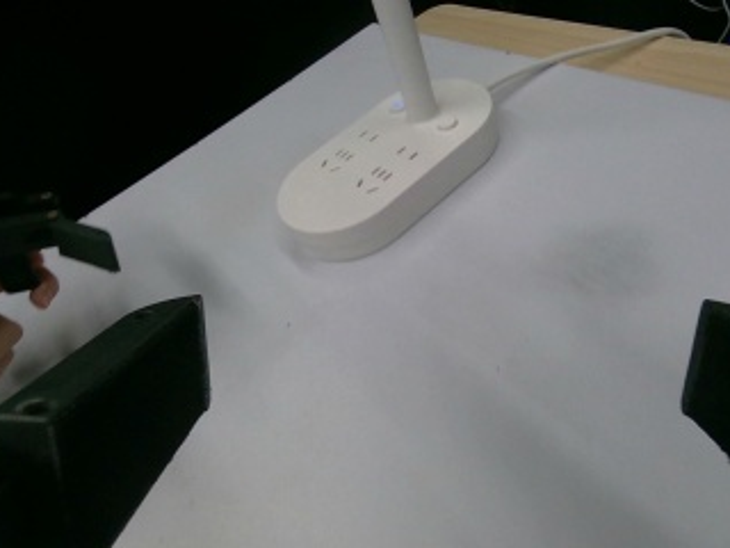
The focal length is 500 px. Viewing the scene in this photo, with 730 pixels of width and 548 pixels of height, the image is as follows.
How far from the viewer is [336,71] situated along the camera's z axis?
531 mm

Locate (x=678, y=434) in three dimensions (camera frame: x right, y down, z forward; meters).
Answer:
(0.130, 0.067, 0.197)

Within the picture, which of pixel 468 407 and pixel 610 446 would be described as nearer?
pixel 610 446

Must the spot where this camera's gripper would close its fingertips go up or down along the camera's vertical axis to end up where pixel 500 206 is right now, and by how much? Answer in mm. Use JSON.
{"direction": "up", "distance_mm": 50}

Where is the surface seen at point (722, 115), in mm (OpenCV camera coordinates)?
(228, -101, 301)

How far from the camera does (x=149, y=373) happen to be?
0.249 ft

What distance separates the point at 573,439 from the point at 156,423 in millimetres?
189

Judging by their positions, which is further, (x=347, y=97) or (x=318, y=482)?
(x=347, y=97)

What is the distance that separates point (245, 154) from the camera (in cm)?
47.9

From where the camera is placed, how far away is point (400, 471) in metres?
0.231

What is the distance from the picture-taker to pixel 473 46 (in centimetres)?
46.9

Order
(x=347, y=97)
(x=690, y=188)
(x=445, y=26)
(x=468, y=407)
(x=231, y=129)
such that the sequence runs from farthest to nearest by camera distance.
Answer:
(x=445, y=26)
(x=231, y=129)
(x=347, y=97)
(x=690, y=188)
(x=468, y=407)

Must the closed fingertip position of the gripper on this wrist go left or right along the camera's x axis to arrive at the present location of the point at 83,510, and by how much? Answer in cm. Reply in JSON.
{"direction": "left", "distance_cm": 5.0}

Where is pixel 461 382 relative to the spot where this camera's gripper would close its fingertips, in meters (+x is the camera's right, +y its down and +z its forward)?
(0.034, 0.048, 0.137)

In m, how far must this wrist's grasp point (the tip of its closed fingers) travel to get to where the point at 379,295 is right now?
0.194

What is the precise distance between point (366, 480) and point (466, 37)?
47.6cm

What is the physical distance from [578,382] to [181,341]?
0.197 meters

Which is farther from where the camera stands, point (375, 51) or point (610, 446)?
point (375, 51)

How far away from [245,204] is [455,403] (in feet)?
0.856

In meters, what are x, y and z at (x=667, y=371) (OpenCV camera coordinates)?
(0.137, 0.044, 0.215)

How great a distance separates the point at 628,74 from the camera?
0.395 m

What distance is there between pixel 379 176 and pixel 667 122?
194 mm

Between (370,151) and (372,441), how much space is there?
0.203 metres

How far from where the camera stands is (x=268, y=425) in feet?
0.897

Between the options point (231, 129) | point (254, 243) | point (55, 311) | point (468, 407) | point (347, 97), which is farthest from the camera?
point (231, 129)

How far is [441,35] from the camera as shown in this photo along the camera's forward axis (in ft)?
1.817

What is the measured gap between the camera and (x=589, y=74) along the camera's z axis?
1.245ft
